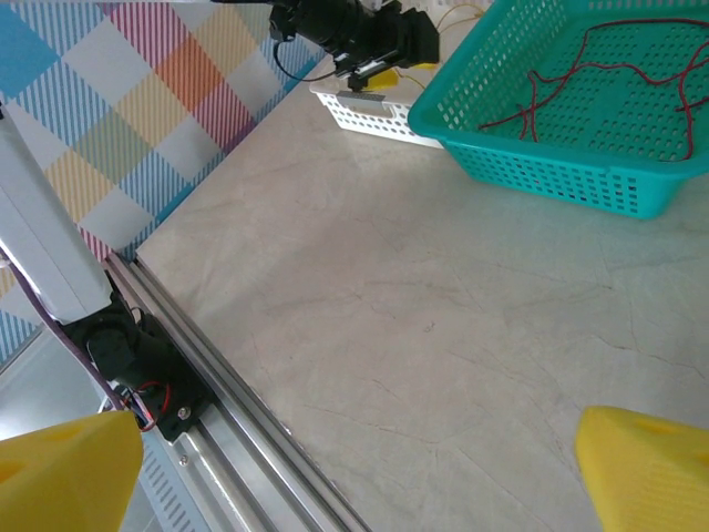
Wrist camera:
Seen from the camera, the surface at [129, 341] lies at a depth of 454mm.
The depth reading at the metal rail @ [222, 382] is 492mm.
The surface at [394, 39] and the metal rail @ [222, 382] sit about 420mm from each other.
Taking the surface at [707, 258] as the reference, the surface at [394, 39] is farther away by 110mm.
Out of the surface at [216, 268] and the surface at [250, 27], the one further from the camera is the surface at [250, 27].
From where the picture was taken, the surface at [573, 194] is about 401mm away.
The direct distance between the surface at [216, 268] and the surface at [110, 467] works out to 542mm.
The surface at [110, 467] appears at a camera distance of 84mm.
